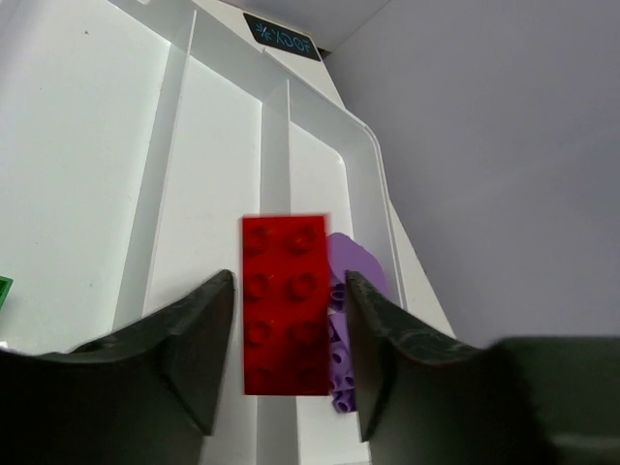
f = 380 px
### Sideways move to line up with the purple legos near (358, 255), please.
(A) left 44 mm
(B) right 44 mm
(B)

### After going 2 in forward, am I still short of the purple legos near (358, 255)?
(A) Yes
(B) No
(A)

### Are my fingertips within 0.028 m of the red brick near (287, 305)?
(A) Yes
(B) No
(A)

